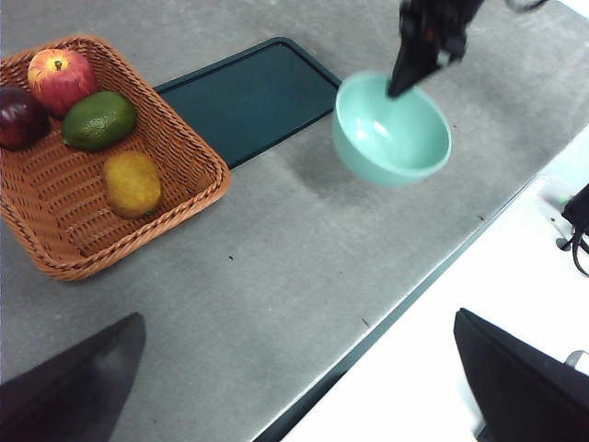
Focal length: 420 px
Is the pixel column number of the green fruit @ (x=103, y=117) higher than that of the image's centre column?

no

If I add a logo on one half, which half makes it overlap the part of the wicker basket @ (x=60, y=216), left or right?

left

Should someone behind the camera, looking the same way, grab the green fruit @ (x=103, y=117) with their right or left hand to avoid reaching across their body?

left

